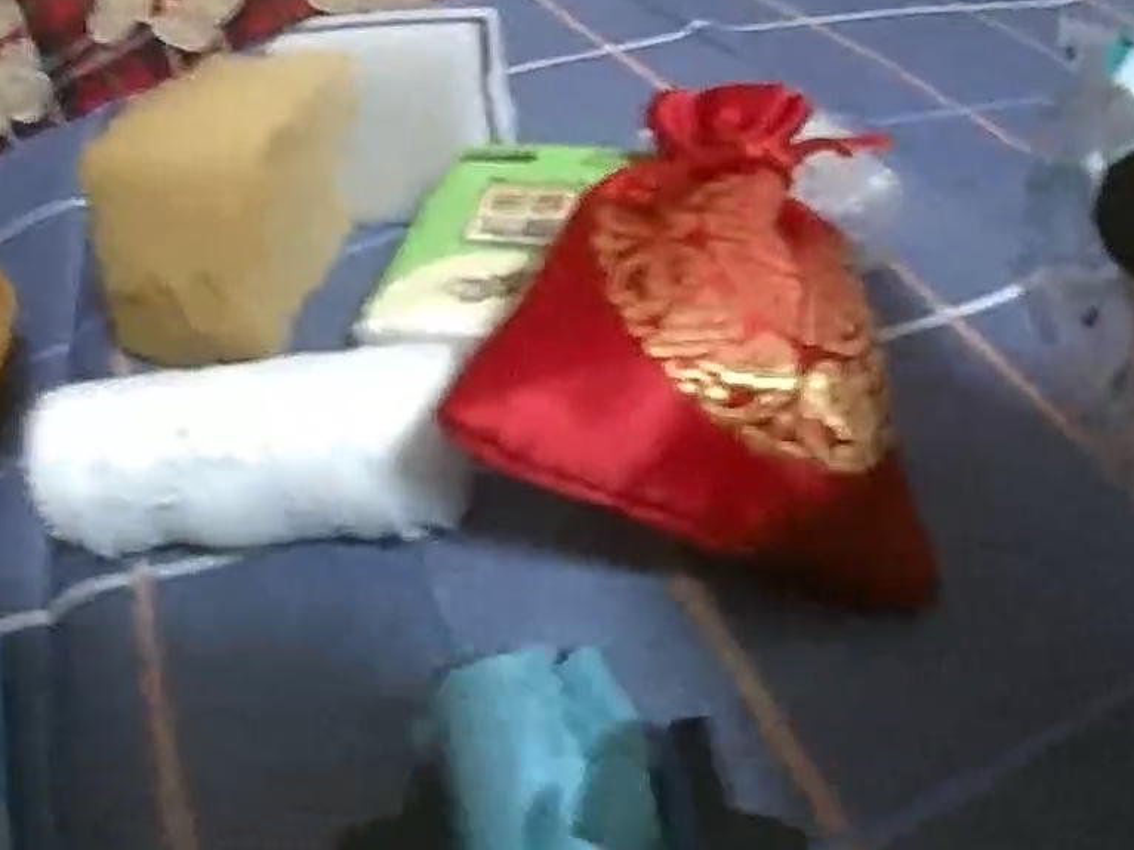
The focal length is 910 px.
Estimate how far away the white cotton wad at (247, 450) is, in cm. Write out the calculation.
Actual size ≈ 3.2 cm
Edge pixels: (239, 363), (256, 546)
Apparent size = sqrt((256 - 239)^2 + (546 - 363)^2) = 184 px
Distance from the camera = focal length * actual size / apparent size = 910 * 3.2 / 184 = 15.8 cm
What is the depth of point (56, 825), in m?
0.126
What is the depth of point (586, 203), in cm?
14.4
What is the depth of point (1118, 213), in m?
0.099
